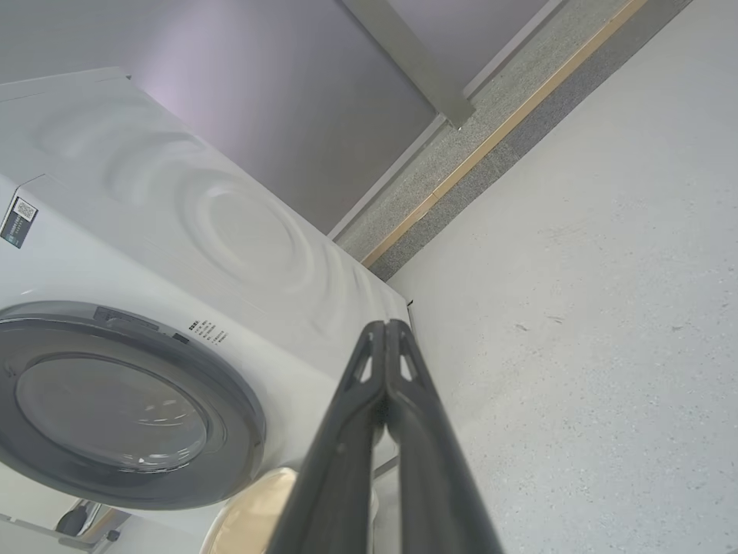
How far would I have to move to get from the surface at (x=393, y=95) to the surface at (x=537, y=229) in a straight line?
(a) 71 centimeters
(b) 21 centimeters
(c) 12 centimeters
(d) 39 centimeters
(a)

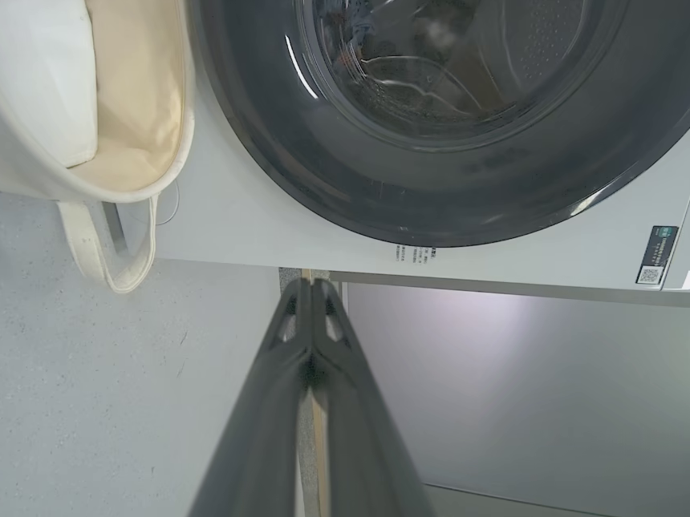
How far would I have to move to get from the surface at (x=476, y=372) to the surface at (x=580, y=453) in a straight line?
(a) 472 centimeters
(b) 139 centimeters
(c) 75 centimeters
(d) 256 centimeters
(c)

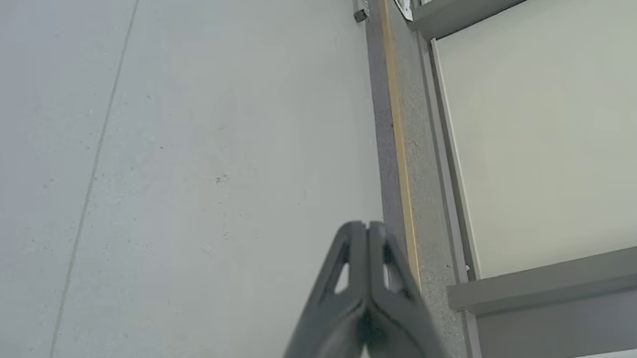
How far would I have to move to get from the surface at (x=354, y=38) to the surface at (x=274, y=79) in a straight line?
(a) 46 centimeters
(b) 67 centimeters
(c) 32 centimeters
(b)

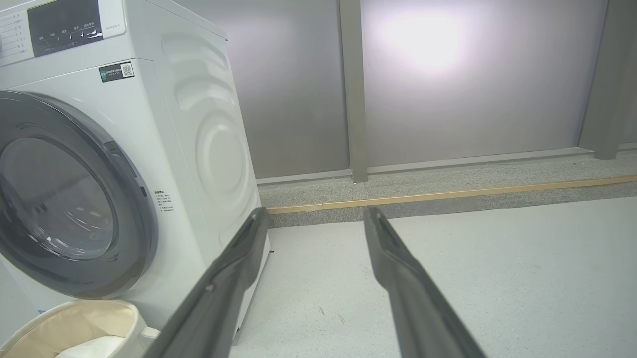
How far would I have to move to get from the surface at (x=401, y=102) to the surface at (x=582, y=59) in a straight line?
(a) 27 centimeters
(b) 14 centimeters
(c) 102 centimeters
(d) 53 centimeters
(c)

